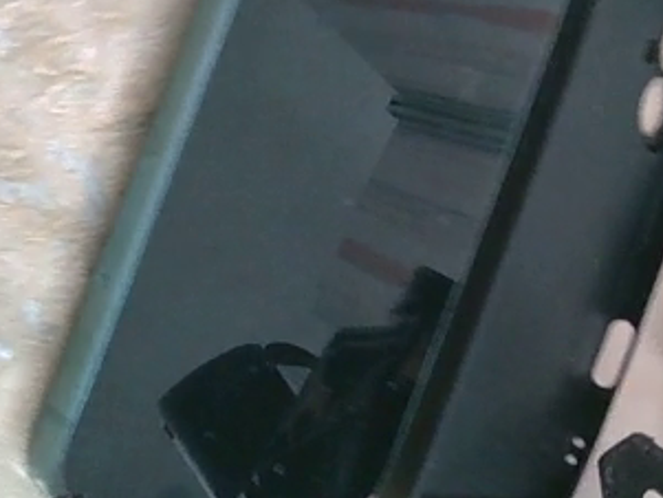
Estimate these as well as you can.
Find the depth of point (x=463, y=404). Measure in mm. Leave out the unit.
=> 188
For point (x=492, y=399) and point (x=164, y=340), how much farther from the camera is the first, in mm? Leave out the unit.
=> 72
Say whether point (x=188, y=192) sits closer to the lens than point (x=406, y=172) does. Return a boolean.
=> True
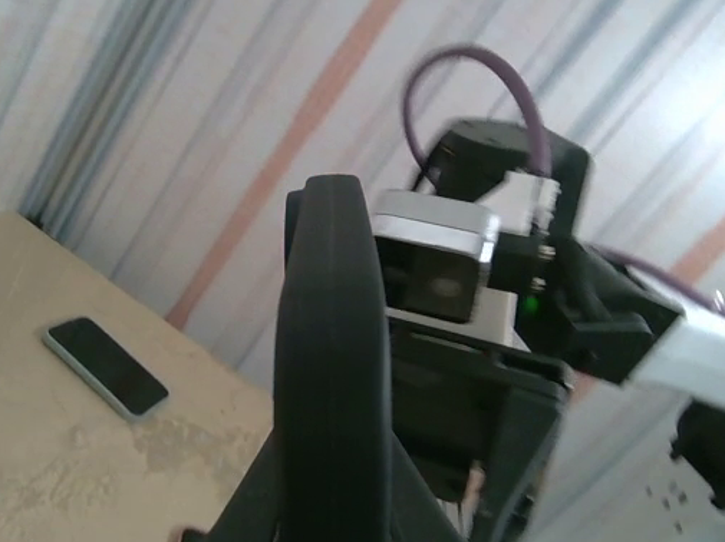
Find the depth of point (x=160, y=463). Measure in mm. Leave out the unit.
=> 575
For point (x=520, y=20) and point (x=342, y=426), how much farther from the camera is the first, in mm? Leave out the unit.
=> 641
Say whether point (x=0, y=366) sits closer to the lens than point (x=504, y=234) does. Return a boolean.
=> False
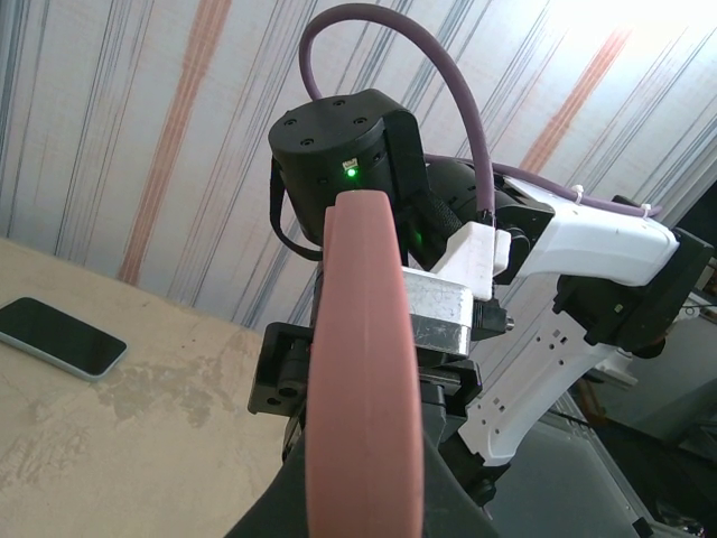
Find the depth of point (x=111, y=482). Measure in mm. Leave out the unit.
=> 435
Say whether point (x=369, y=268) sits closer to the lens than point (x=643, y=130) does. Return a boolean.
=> True
